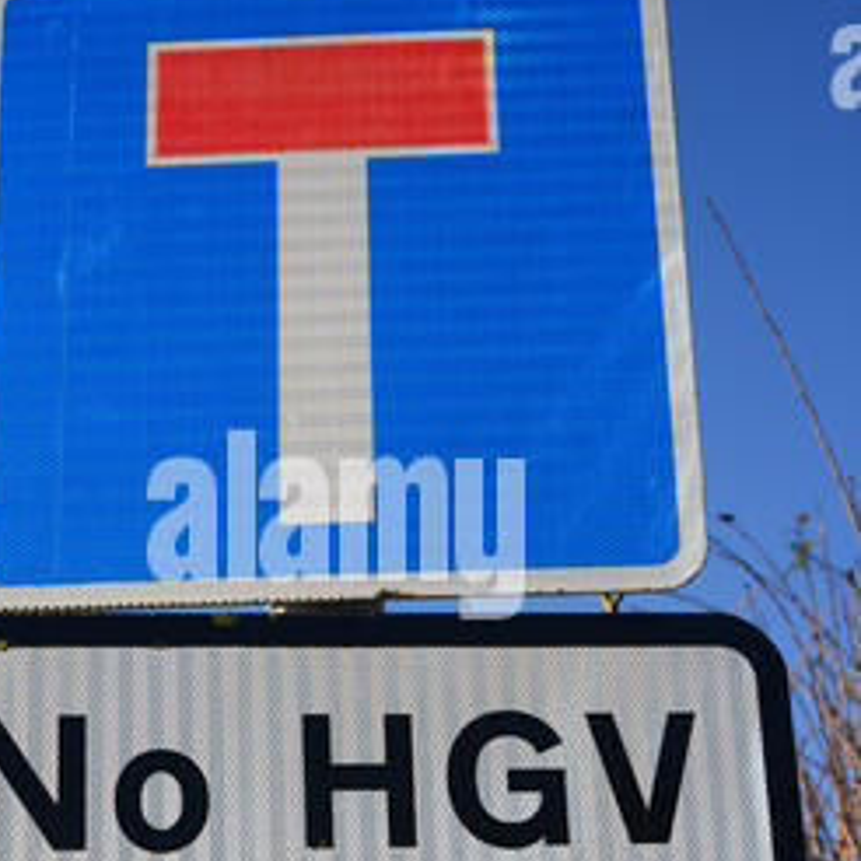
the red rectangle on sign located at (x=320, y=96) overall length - 0.23 metres
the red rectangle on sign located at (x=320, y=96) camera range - 1.78 metres
